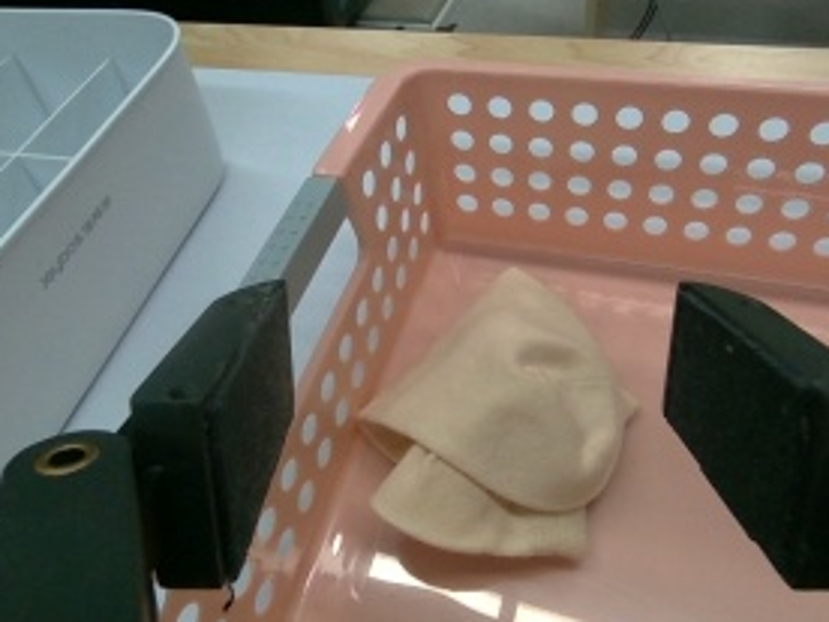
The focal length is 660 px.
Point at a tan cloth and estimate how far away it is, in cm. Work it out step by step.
Position in the image: (497, 422)
Edges: (425, 359), (584, 522)
Span in pixels = sqrt((584 - 425)**2 + (522 - 359)**2) = 228 px
True span ~ 7.1 cm
Depth = focal length * true span / span in pixels = 660 * 7.1 / 228 = 20.6 cm
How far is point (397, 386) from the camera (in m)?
0.22
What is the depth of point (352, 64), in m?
0.43
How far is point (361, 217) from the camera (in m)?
0.21
